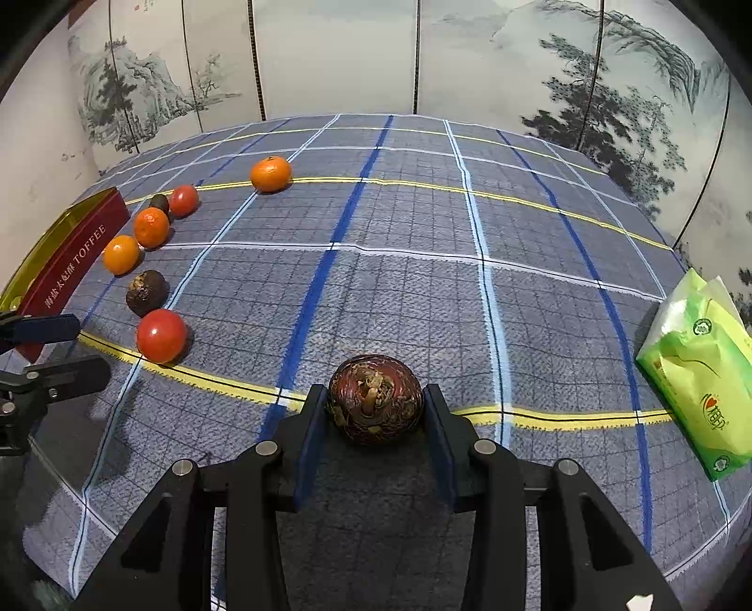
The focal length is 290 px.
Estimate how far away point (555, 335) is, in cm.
14.7
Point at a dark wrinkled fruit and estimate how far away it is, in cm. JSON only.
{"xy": [160, 200], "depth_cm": 21.3}
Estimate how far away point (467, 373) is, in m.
0.134
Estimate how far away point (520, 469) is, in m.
0.063
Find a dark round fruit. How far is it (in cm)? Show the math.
Location: (374, 391)
Opposite edges: (329, 399), (422, 399)
Size in pixels = 422 - 329 = 93 px
Actual size ≈ 3.6 cm
Distance = focal length * actual size / size in pixels = 290 * 3.6 / 93 = 11.2 cm
